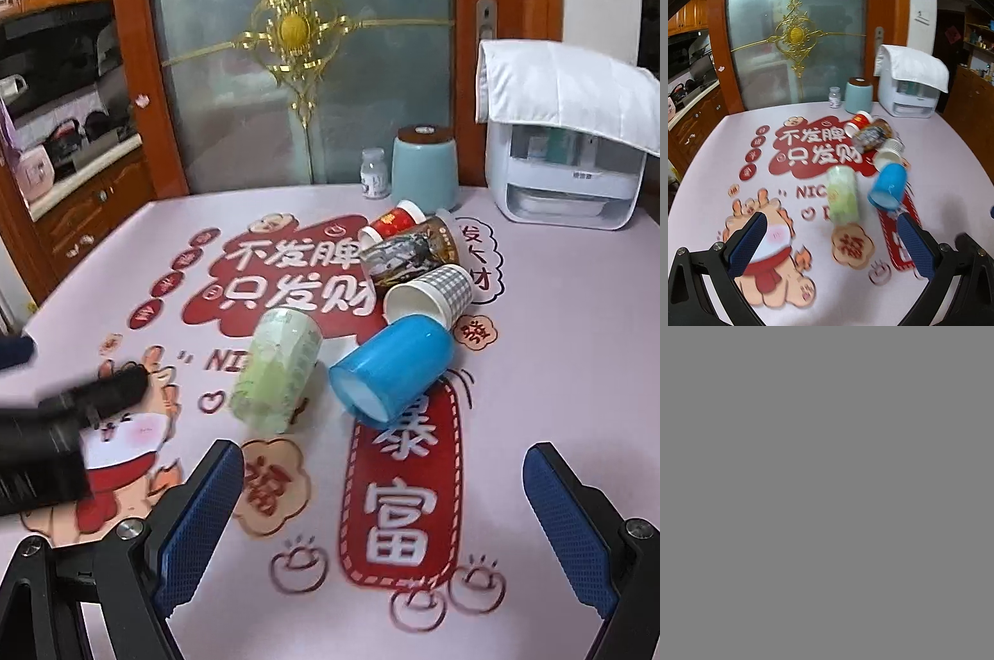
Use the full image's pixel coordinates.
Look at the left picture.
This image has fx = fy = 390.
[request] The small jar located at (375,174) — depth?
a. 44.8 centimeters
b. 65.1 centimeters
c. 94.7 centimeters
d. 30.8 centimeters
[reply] b
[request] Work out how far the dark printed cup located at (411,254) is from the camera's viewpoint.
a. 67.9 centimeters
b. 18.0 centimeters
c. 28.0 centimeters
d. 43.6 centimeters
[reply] d
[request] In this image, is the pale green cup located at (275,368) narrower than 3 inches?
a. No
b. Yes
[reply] b
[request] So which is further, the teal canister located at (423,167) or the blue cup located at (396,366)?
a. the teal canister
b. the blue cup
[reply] a
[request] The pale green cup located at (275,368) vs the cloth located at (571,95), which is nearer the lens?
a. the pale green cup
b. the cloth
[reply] a
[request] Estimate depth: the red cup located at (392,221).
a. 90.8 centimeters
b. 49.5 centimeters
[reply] b
